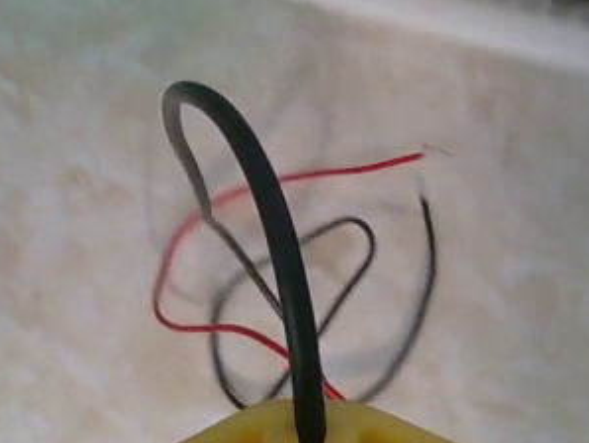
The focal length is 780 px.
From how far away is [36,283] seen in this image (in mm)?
425

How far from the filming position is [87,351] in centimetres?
40.6

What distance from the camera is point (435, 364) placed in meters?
0.359

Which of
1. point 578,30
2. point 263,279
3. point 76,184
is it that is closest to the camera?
point 578,30

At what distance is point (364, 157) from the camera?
1.297ft

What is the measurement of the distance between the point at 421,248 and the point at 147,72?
19.0 centimetres

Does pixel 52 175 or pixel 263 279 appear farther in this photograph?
pixel 52 175

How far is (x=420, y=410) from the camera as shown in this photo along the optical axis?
1.166 feet

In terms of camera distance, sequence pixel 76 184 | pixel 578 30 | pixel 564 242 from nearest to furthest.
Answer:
1. pixel 578 30
2. pixel 564 242
3. pixel 76 184

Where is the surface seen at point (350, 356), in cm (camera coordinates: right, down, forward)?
(2.6, 6.2, 37.0)

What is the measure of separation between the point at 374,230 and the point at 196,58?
14.7cm

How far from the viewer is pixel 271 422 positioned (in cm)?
8.6

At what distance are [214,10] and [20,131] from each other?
13.5 cm

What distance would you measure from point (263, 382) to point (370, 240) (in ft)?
0.278

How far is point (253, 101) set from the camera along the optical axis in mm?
420

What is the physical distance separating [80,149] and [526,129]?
24.4 centimetres

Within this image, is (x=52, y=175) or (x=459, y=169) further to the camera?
(x=52, y=175)

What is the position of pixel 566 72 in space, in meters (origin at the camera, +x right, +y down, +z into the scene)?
(0.135, -0.074, 0.378)

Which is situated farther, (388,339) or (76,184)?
(76,184)

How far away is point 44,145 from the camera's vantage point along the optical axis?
0.449 meters

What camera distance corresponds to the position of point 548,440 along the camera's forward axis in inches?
13.32

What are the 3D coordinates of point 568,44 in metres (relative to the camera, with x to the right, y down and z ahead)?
(0.098, -0.063, 0.272)

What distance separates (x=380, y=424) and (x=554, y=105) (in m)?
0.323
